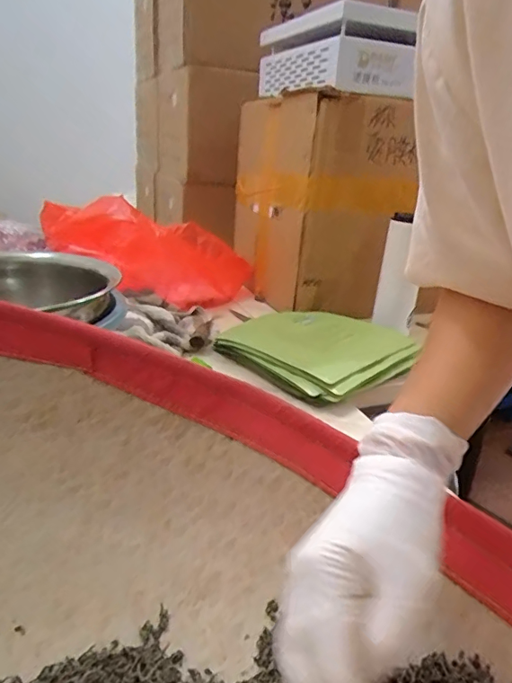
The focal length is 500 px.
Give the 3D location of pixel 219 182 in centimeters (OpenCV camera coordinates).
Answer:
(-10.0, -43.4, 137.4)

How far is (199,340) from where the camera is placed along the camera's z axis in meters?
0.83

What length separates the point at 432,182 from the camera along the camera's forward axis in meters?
0.28

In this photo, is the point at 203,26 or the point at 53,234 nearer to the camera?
the point at 53,234

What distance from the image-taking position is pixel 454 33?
21.7 cm

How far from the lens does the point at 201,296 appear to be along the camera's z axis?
1.02m

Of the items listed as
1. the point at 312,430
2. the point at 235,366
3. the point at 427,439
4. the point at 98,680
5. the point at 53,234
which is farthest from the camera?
the point at 53,234

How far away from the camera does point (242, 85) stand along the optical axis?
4.263ft

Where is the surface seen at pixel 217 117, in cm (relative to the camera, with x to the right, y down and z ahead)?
(-9.9, -58.1, 130.2)

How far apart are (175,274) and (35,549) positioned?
64.5cm

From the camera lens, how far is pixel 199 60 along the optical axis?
1.23 m

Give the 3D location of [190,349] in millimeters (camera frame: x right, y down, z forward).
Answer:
(-105, 12, 812)

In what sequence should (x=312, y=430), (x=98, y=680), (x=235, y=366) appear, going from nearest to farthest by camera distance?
(x=98, y=680) → (x=312, y=430) → (x=235, y=366)

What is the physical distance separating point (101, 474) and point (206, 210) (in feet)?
3.47

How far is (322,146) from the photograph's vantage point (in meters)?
0.85

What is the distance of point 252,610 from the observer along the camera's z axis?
35.6cm

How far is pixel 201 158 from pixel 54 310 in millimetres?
925

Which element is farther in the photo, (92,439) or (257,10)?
(257,10)

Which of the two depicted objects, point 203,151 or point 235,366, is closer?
point 235,366

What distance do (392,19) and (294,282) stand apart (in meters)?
0.48

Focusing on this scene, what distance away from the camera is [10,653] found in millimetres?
321

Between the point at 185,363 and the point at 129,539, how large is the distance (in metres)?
0.15

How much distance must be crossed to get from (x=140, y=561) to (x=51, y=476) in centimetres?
10.6
